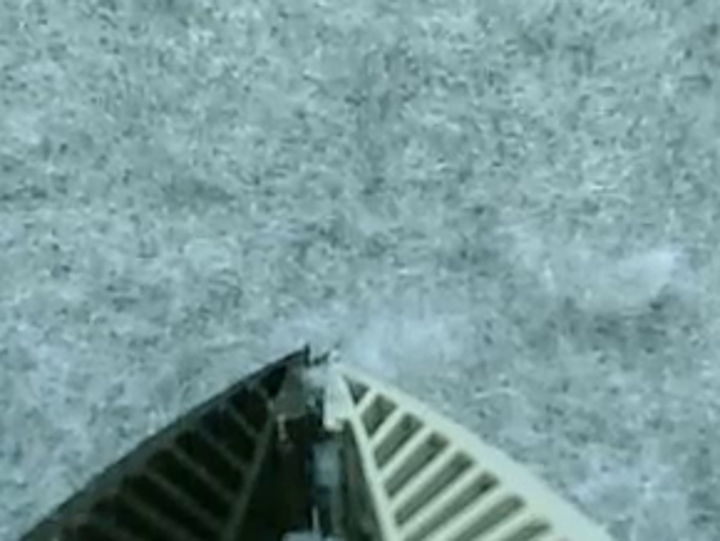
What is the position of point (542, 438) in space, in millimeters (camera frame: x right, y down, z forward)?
(30, 27, 183)

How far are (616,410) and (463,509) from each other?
3.21 inches

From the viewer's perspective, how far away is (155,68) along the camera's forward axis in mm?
189

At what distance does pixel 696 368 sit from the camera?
0.184m

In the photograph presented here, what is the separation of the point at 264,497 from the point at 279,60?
3.52 inches

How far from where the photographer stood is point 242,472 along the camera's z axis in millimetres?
122

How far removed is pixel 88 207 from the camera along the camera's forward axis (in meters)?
0.188

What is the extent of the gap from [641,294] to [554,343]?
17mm

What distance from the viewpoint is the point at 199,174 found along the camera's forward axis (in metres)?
0.188

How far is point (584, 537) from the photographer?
4.03 inches

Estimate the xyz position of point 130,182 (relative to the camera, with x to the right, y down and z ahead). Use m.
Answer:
(-0.039, -0.015, 0.188)

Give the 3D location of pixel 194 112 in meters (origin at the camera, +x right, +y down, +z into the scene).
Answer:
(-0.028, -0.027, 0.189)

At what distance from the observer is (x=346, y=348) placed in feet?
0.605

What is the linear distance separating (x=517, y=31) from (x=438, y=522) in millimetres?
106

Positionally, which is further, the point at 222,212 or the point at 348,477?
the point at 222,212

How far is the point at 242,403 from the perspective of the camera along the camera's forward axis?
13.6 centimetres

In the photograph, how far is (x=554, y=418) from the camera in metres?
0.184

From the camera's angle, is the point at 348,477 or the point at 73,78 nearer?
the point at 348,477

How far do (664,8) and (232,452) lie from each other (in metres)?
0.112

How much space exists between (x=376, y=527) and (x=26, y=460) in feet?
0.314
